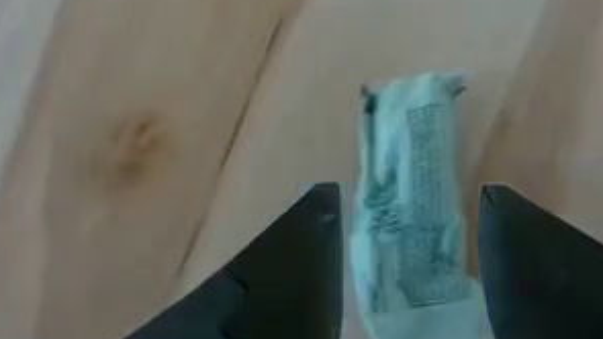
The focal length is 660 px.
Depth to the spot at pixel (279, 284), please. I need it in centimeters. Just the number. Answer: 7.3
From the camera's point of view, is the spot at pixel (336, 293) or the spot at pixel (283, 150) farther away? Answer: spot at pixel (283, 150)
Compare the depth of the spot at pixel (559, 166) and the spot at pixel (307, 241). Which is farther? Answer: spot at pixel (559, 166)
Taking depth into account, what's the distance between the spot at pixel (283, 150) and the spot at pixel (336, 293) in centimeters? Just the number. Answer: 4.2
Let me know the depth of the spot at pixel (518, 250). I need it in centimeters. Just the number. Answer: 8.5
